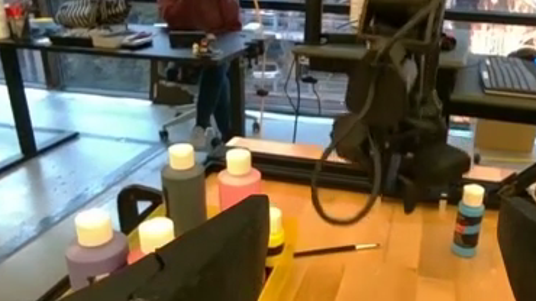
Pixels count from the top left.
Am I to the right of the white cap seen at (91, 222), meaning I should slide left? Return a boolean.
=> True
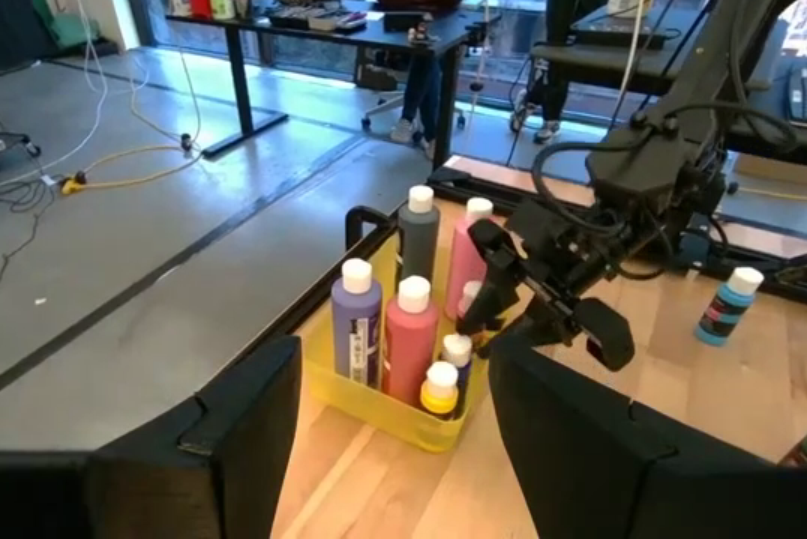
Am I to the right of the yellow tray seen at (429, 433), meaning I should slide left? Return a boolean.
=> False
